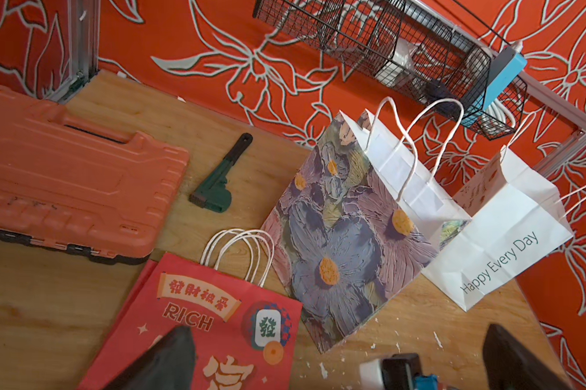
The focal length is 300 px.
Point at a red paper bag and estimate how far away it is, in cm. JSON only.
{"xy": [244, 319], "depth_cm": 40.7}
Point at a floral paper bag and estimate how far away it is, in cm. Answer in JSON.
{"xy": [353, 250], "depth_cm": 37.7}
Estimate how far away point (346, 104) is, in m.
0.728
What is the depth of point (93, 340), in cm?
33.0
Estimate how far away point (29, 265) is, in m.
0.343
